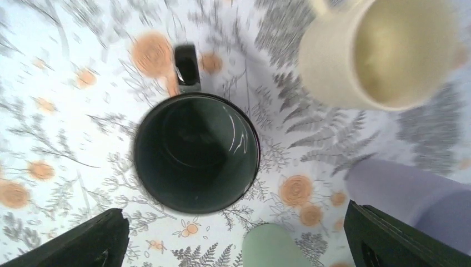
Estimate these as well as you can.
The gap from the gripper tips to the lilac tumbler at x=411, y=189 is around 0.180m.
